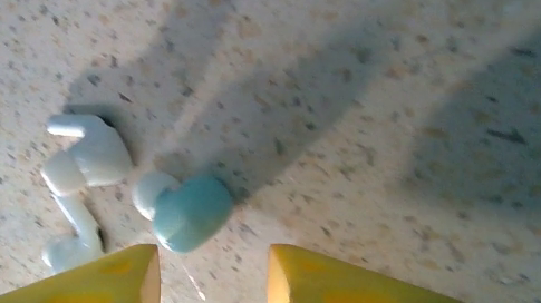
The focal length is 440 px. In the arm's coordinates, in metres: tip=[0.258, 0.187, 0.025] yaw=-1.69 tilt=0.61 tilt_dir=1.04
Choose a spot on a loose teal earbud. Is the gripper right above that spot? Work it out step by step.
Loose teal earbud: pixel (189, 209)
Where the gripper would land: (247, 234)
Offset right in the image: about -0.009 m
Offset up in the image: about 0.009 m
Image right, in the arm's axes = (cos(yaw), sin(yaw)) = (cos(-1.69), sin(-1.69)) = (-0.119, -0.993)
Image up, in the arm's axes = (-sin(yaw), cos(yaw)) = (0.993, -0.119)
Move = offset right * image right + offset up * image up = -0.009 * (-0.119, -0.993) + 0.009 * (0.993, -0.119) = (0.010, 0.008) m
New position = tip + move = (0.258, 0.187) + (0.010, 0.008) = (0.268, 0.195) m
Distance to move = sqrt(0.010^2 + 0.008^2) = 0.013 m
Lined up (within 0.02 m)? 0.013 < 0.02, so yes
